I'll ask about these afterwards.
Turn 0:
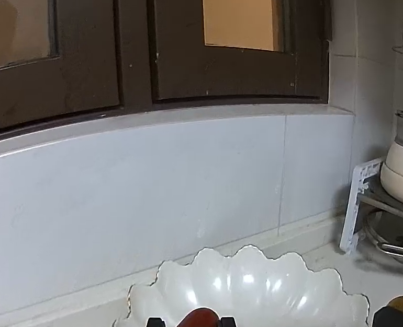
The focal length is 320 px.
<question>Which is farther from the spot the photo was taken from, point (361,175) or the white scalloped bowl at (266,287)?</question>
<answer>Point (361,175)</answer>
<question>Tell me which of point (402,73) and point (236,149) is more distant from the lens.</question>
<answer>Point (402,73)</answer>
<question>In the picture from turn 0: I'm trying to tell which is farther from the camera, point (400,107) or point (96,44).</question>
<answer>Point (400,107)</answer>
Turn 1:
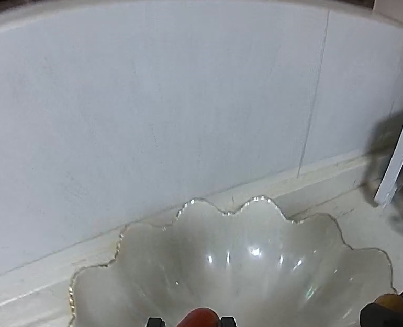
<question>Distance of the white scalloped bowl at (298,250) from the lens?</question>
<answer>279 mm</answer>
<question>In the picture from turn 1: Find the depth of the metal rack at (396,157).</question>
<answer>351 mm</answer>
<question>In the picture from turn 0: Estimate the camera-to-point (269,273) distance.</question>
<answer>412 mm</answer>
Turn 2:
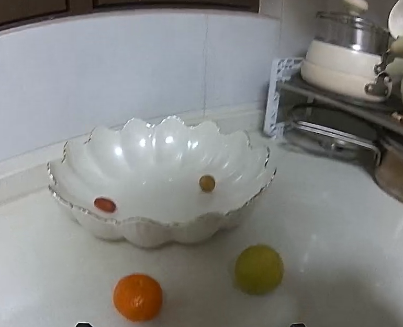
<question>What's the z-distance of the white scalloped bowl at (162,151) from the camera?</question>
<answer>514 mm</answer>
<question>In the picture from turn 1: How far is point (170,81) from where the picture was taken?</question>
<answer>231 mm</answer>
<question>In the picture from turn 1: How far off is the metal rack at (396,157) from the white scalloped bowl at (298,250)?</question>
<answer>194 mm</answer>
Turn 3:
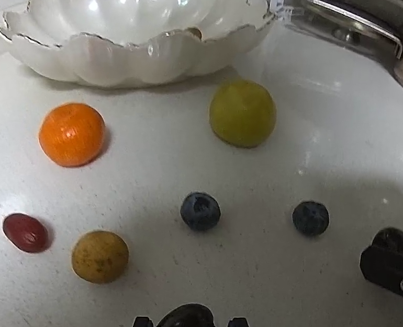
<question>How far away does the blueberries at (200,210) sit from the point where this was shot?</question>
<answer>171 mm</answer>
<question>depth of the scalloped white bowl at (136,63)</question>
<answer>236 mm</answer>
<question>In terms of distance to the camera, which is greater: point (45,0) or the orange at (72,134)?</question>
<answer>Point (45,0)</answer>
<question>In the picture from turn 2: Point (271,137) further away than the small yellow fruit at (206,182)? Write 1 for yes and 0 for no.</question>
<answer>1</answer>
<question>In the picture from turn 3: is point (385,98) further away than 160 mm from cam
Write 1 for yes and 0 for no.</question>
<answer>1</answer>
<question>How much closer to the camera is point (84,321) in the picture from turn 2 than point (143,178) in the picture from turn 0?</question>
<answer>117 mm</answer>
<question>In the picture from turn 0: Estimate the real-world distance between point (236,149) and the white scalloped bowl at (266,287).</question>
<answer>190 mm</answer>
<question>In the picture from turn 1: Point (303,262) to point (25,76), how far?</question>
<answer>268 mm</answer>
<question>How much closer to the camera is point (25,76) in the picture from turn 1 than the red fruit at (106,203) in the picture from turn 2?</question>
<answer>218 mm</answer>
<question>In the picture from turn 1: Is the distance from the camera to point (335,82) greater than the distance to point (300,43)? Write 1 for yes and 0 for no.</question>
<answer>1</answer>
